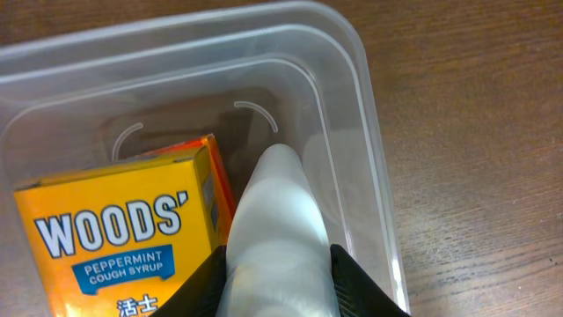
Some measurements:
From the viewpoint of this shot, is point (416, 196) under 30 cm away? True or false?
True
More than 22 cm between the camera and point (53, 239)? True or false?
False
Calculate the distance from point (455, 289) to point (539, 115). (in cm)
15.0
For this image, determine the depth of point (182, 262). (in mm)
100
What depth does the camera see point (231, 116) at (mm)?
180
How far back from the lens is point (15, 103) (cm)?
15.8
